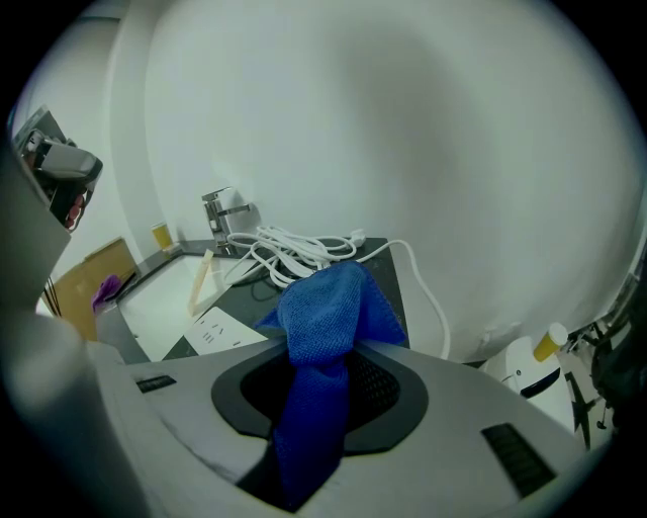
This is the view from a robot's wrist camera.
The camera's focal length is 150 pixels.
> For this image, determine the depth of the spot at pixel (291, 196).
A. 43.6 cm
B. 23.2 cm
A
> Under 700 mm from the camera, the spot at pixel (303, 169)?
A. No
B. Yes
B
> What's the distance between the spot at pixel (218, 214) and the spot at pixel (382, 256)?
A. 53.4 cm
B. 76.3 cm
A
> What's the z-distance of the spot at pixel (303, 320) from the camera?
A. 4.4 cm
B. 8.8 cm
B
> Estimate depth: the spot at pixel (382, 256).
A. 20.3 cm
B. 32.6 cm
B
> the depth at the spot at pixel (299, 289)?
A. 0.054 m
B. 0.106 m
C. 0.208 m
B
